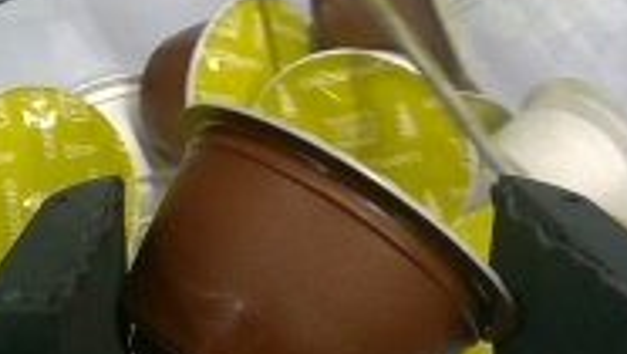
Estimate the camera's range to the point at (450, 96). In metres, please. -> Approximately 0.145 m.
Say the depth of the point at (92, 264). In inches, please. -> Close to 3.0 in.
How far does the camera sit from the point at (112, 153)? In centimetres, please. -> 17.9 cm.
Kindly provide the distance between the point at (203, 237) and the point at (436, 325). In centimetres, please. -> ~2.8 cm
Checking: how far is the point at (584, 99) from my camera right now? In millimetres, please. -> The point at (584, 99) sits about 186 mm away.
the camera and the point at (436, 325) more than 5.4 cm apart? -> Yep.
